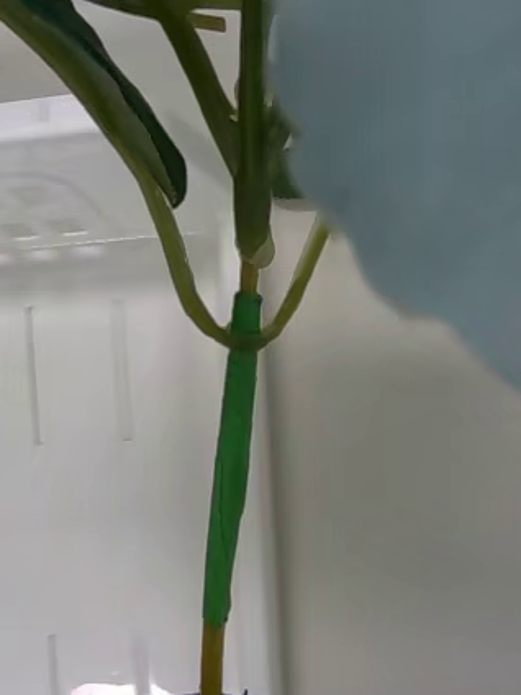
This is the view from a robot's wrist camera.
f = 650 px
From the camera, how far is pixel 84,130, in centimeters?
Approximately 23.3 centimeters.

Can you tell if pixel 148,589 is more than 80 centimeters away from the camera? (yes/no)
No.

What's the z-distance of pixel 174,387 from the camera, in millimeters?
Approximately 336 millimeters.

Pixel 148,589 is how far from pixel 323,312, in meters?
Approximately 0.174 meters.

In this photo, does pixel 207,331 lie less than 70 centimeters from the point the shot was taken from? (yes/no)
Yes.

